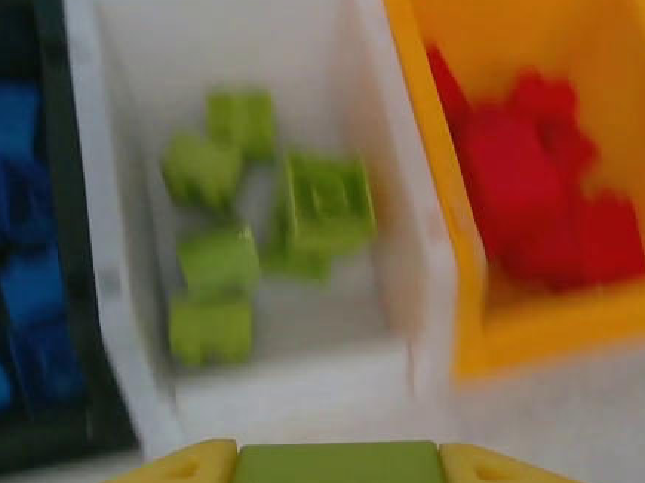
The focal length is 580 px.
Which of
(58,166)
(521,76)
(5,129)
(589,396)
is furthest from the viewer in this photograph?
(521,76)

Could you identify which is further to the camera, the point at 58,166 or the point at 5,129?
the point at 5,129

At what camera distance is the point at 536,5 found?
27.1 cm

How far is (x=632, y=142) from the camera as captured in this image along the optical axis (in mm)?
256

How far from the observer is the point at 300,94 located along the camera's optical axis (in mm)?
299

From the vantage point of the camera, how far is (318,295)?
10.66 inches

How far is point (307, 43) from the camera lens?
0.276 meters

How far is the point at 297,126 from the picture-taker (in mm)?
294

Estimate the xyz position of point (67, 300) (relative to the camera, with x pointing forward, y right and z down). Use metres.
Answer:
(0.185, -0.081, 0.019)

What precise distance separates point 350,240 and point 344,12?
9.7 cm

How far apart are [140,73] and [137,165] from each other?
0.158 ft

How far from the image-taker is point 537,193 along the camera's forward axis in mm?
230

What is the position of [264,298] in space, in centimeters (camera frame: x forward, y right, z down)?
(26.8, -2.6, 2.6)

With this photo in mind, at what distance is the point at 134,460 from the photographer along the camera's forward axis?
0.799 feet

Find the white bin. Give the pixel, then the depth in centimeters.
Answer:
[298, 381], 21.8 centimeters

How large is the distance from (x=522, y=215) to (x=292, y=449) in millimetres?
182

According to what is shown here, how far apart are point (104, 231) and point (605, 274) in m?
0.207

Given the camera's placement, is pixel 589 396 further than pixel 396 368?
Yes
